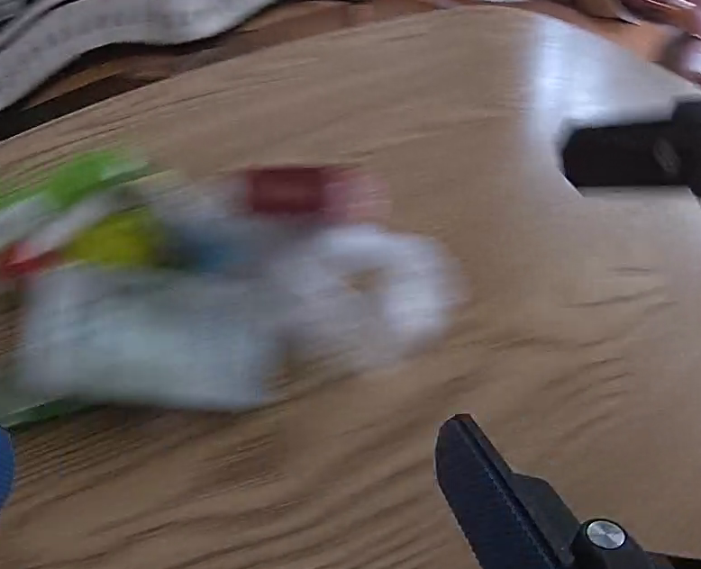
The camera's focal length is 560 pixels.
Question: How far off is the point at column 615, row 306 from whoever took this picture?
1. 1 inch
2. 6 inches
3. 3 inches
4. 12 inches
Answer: 4

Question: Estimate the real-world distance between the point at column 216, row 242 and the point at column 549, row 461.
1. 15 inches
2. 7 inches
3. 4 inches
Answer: 2

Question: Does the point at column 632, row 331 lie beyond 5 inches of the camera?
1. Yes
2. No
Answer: 1

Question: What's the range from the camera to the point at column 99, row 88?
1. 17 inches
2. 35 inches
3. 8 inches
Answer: 2

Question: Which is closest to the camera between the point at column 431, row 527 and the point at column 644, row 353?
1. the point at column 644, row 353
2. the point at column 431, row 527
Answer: 2

